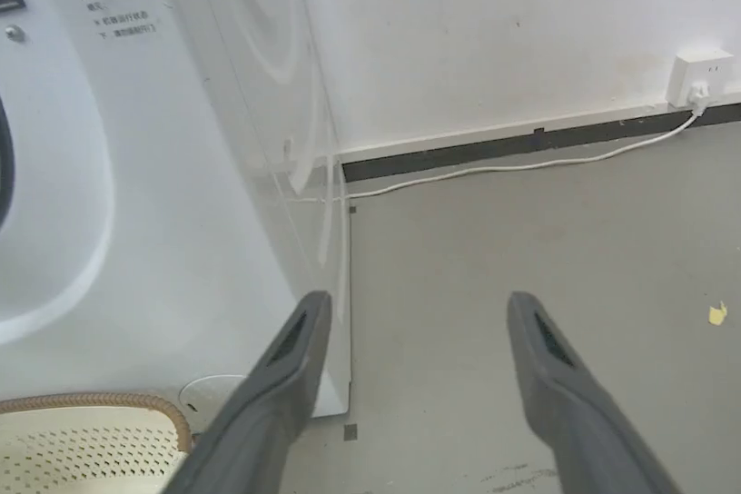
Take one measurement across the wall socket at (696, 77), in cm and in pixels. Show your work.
True span: about 10.4 cm
Edge pixels: (672, 71), (725, 85)
Span in pixels = sqrt((725 - 672)^2 + (85 - 71)^2) = 55 px
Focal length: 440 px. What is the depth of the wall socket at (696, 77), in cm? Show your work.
Depth = focal length * true span / span in pixels = 440 * 10.4 / 55 = 83.2 cm
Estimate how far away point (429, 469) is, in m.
0.498
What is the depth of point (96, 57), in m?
0.231
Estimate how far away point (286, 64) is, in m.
0.466
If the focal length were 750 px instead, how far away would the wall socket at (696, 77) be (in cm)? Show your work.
Depth = focal length * true span / span in pixels = 750 * 10.4 / 55 = 141.8 cm
